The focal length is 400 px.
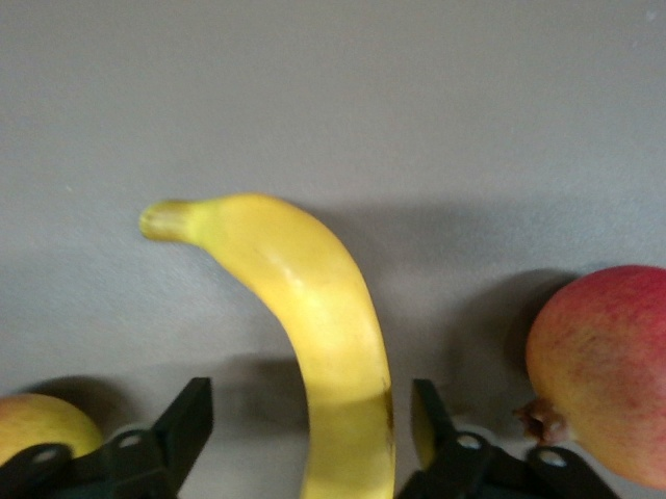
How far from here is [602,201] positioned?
0.186m

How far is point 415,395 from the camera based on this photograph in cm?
14.6

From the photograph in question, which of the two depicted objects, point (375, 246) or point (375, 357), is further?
point (375, 246)

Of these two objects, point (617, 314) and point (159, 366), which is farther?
point (159, 366)

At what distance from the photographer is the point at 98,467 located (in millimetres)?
105

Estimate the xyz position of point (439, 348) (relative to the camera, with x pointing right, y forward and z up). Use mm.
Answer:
(47, 183, -43)

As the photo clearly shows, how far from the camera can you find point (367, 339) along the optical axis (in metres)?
0.148

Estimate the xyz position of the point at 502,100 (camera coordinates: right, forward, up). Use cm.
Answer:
(7.6, 18.4, 7.1)

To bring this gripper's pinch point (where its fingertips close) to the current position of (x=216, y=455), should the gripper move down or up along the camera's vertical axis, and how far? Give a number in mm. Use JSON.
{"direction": "down", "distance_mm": 28}

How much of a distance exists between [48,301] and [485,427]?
203 millimetres

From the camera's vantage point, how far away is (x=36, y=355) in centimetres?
17.5

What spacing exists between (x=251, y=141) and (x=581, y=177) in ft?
0.500

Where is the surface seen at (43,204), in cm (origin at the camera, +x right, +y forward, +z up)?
(-12.9, 17.6, 2.2)

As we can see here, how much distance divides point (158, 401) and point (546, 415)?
159mm

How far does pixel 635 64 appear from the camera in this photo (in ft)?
0.613

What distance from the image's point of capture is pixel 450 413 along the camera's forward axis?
0.183 meters

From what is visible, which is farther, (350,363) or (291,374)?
(291,374)

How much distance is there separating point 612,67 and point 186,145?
0.199 m

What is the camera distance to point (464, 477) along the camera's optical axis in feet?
0.299

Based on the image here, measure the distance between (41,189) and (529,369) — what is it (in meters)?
0.220

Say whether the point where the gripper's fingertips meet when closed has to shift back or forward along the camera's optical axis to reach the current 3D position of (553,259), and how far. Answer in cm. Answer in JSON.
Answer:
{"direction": "forward", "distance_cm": 2.0}

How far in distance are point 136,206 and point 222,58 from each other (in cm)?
7.6

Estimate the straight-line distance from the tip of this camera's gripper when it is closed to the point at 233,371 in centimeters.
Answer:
4.0

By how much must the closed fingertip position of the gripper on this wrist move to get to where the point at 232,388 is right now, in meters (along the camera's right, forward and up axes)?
(-0.036, 0.015, 0.002)

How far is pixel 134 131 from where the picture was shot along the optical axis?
0.178 metres
